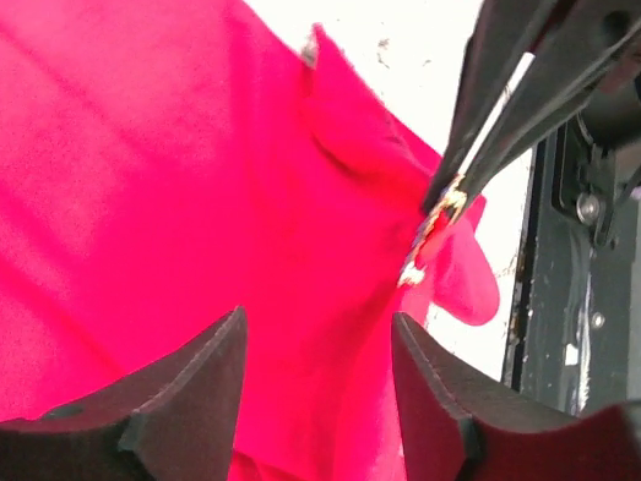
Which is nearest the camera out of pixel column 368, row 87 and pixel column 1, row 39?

pixel column 1, row 39

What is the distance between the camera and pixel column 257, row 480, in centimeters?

24.1 cm

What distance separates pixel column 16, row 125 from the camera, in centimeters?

23.9 cm

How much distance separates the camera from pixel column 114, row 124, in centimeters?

25.9 cm

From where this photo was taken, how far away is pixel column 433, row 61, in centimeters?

37.3 cm

